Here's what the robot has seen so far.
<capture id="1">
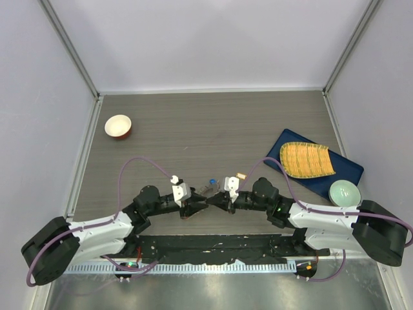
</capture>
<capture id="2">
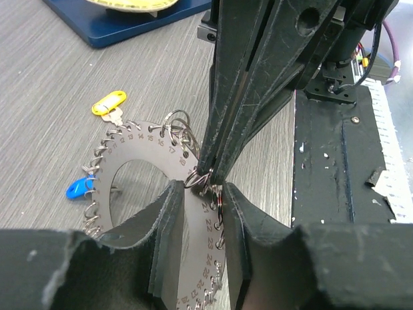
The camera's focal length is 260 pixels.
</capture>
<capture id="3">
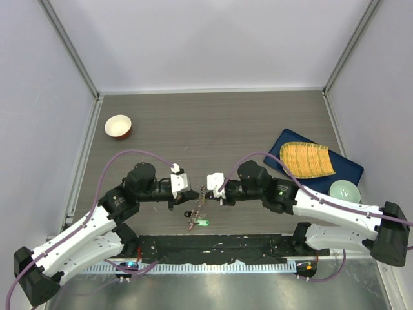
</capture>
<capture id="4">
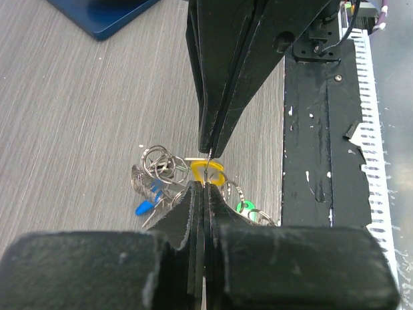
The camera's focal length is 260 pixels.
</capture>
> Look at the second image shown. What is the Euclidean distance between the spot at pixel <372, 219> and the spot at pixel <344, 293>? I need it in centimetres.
27.8
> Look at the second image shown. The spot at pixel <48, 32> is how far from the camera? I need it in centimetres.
40.2
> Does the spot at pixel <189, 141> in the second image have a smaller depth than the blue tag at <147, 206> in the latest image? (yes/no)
yes
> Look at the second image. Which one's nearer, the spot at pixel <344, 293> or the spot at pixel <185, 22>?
spot at pixel <344, 293>
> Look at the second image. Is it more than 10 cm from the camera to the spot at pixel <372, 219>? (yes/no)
yes
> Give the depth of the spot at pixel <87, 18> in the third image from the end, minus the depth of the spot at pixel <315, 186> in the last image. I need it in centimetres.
10.1
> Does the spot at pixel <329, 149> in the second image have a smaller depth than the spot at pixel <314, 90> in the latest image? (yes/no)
yes
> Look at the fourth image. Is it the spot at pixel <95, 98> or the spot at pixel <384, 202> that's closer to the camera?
spot at pixel <384, 202>
